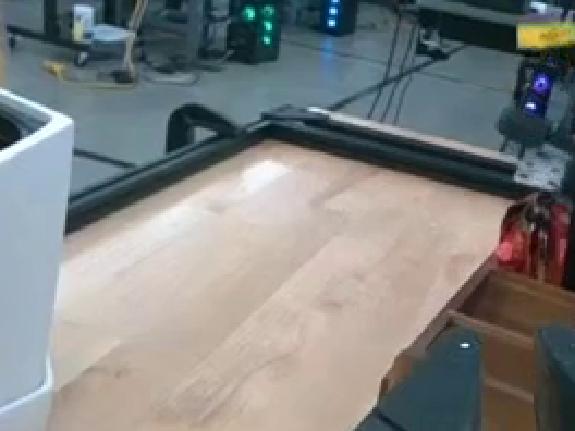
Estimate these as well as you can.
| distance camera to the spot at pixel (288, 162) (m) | 0.75 |
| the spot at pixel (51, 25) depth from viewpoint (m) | 4.13 |
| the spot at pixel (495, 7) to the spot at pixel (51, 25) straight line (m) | 3.40 |
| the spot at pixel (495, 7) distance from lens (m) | 1.21 |
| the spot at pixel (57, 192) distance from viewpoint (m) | 0.33 |
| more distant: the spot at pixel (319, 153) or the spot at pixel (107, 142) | spot at pixel (107, 142) |
